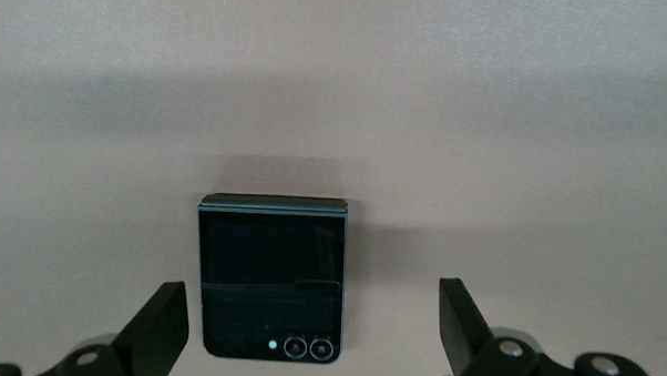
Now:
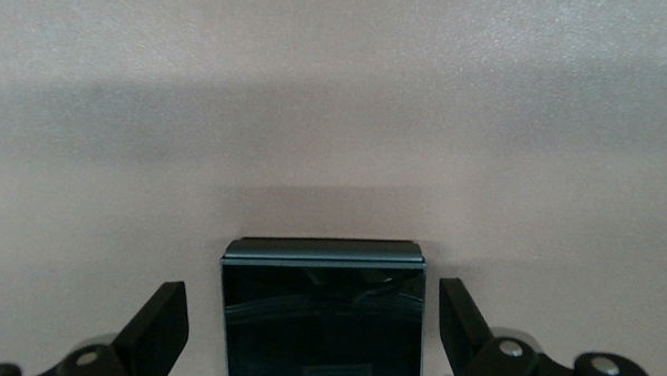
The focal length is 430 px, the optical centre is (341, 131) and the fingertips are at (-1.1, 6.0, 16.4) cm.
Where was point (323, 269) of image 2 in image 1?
[272, 215]
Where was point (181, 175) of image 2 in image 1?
[169, 145]
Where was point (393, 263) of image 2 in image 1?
[323, 213]
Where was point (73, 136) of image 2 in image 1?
[88, 113]
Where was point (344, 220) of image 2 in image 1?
[291, 182]
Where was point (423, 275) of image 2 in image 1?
[344, 222]
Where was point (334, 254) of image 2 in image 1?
[281, 206]
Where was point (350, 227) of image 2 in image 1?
[296, 188]
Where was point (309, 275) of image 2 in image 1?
[262, 219]
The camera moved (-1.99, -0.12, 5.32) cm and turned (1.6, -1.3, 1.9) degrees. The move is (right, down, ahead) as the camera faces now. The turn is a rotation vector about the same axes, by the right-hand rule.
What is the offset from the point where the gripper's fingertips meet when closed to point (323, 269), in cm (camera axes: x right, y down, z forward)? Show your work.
Same point in image 1: (272, 215)
Lens distortion: small
Without the rotation = (272, 215) rotated by (-1.6, 1.3, -1.9) degrees = (285, 229)
Disparity in y = 229 - 269 = -40 px
Pixels from centre = 229 - 131 = 98 px
Depth = (focal length * move down - pixels from centre * move ahead) / disparity = (430 * (-0.12) - 98 * 5.32) / (-40) = (-51.6 - 521.36) / (-40) = -572.96 / (-40) = 14.3 cm
Right of the camera = (x - centre x) * depth / focal length = (323 - 341) * 14.3 / 430 = -0.6 cm
Down from the camera = (y - centre y) * depth / focal length = (269 - 131) * 14.3 / 430 = 4.6 cm
From the fingertips = (right, down, depth) - fingertips = (-0.6, 4.6, 14.3) - (-1.1, 6.0, 16.4) = (0.5, -1.4, -2.1) cm
Is that point where the fingertips would close? maybe
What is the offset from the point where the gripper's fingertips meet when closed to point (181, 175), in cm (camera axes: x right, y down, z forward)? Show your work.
Same point in image 1: (169, 145)
Lens distortion: small
Without the rotation = (169, 145) rotated by (-1.6, 1.3, -1.9) degrees = (181, 162)
Disparity in y = 162 - 175 = -13 px
Pixels from centre = 162 - 131 = 31 px
Depth = (focal length * move down - pixels from centre * move ahead) / disparity = (430 * (-0.12) - 31 * 5.32) / (-13) = (-51.6 - 164.92) / (-13) = -216.52 / (-13) = 16.7 cm
Right of the camera = (x - centre x) * depth / focal length = (181 - 341) * 16.7 / 430 = -6.2 cm
Down from the camera = (y - centre y) * depth / focal length = (175 - 131) * 16.7 / 430 = 1.7 cm
From the fingertips = (right, down, depth) - fingertips = (-6.2, 1.7, 16.7) - (-1.1, 6.0, 16.4) = (-5.1, -4.3, 0.3) cm
Is that point where the fingertips would close? no
